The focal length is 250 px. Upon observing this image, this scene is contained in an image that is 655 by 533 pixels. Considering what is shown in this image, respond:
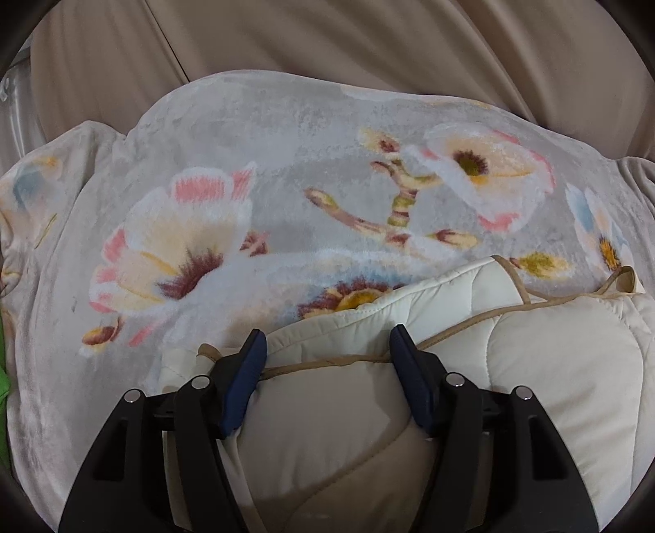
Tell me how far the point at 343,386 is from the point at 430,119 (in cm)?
30.0

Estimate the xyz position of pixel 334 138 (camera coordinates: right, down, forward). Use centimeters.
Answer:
(0.7, -13.6, 24.4)

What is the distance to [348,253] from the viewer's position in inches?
6.71

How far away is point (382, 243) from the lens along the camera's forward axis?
0.573 ft

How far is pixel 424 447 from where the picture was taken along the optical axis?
67 millimetres

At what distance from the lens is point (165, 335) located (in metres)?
0.133

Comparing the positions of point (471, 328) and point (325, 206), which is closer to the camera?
point (471, 328)

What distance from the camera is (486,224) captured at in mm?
178

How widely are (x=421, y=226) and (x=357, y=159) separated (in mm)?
90

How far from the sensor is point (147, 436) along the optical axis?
0.160ft

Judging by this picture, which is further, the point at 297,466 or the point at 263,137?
the point at 263,137

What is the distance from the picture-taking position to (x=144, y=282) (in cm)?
15.9

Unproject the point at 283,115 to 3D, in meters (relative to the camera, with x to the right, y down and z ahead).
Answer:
(-0.053, -0.183, 0.264)

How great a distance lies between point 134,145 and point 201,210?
21.4cm

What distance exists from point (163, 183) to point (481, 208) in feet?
1.008

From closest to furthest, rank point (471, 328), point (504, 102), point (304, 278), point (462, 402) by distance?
point (462, 402)
point (471, 328)
point (304, 278)
point (504, 102)

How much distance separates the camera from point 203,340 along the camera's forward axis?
133 millimetres

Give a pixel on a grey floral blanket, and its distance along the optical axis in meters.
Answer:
(286, 163), 0.220 meters

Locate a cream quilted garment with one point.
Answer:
(552, 369)
